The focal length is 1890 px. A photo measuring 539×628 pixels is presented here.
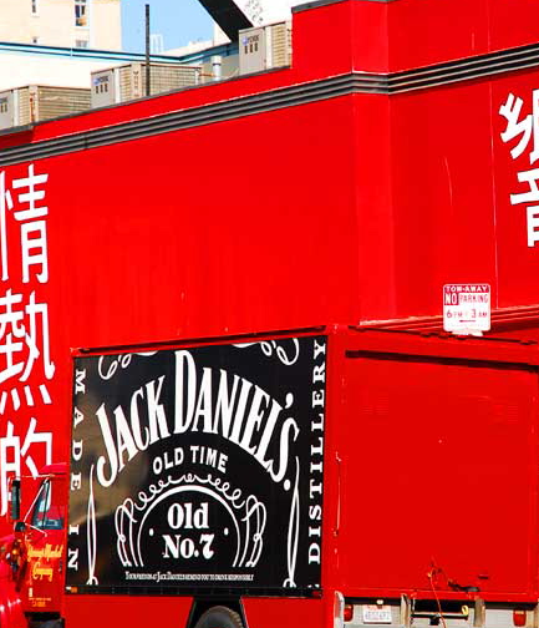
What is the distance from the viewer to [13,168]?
105ft

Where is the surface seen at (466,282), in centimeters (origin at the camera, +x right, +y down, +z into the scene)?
(265, -43, 2541)

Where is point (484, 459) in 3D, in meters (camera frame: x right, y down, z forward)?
(2.06, 1.38, 17.98)

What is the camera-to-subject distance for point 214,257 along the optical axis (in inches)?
1109

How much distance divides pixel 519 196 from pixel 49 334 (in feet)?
31.3

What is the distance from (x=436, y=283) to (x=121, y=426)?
7720 mm

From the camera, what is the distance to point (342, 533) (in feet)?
55.7

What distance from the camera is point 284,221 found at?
27.2 m

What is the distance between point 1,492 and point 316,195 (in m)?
8.53

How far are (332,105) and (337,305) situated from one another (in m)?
2.84

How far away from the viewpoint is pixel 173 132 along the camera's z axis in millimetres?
29010

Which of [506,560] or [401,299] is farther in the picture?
[401,299]

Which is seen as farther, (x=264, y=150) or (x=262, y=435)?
(x=264, y=150)

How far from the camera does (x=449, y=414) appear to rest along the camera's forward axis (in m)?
17.8

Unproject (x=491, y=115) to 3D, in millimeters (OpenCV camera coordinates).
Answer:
(2945, -2639, 25089)

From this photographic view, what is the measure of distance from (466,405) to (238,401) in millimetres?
2168

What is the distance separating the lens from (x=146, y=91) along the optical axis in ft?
102

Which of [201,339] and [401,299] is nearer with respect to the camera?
[201,339]

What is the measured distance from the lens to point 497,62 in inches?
984

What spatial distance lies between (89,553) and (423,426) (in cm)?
402

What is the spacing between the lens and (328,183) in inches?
1045
